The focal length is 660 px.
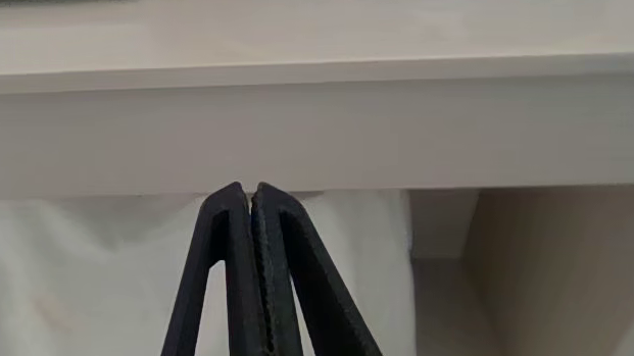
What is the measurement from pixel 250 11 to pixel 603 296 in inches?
16.63

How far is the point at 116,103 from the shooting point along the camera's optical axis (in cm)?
41.2

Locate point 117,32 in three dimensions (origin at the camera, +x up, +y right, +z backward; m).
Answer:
(0.099, -0.134, -0.440)

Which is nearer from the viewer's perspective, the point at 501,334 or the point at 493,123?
the point at 493,123

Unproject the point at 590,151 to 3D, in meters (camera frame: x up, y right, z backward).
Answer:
(0.016, 0.181, -0.493)

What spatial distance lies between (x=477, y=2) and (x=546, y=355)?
0.432 metres

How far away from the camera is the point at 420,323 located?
893 mm

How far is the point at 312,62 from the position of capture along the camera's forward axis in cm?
41.2

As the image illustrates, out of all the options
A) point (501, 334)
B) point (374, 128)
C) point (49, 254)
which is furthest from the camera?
point (501, 334)

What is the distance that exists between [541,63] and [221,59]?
192 mm

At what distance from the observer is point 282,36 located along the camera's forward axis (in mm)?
442

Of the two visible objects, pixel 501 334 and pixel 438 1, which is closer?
pixel 438 1

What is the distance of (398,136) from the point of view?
459mm

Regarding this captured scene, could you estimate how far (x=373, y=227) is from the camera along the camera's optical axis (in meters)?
0.657

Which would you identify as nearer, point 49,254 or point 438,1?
point 438,1

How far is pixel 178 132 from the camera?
0.432m

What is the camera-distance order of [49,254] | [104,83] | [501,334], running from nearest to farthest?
[104,83]
[49,254]
[501,334]

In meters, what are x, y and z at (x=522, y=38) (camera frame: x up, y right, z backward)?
(0.085, 0.123, -0.449)

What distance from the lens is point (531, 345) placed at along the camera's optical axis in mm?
789

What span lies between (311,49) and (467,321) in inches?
22.82

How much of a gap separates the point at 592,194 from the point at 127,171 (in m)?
0.449

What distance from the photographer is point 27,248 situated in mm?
600

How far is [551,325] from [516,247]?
11.5 cm
